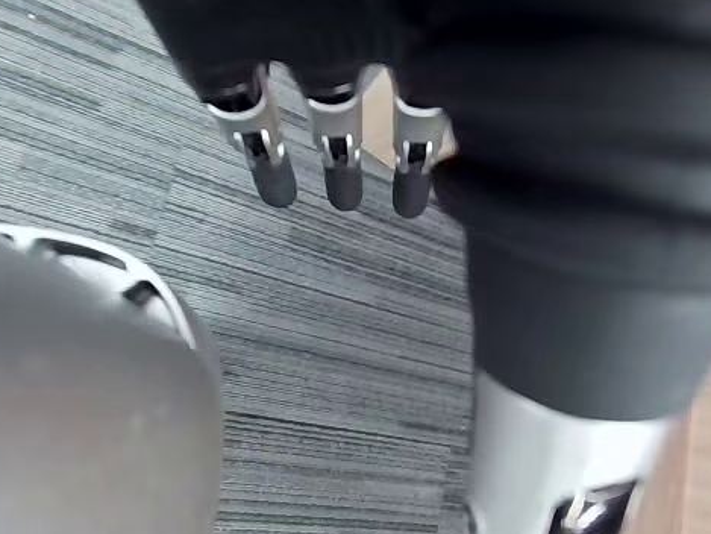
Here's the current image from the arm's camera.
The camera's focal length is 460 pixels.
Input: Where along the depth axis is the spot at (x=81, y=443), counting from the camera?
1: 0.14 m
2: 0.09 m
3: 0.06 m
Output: 2
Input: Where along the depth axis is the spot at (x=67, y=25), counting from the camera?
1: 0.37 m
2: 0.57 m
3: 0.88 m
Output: 2
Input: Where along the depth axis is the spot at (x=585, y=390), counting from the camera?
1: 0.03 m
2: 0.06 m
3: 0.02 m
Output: 2
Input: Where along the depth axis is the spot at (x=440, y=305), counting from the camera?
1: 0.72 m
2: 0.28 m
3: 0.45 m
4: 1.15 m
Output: 1
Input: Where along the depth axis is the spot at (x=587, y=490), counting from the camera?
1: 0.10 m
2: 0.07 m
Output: 2
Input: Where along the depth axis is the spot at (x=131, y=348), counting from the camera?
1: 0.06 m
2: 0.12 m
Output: 2
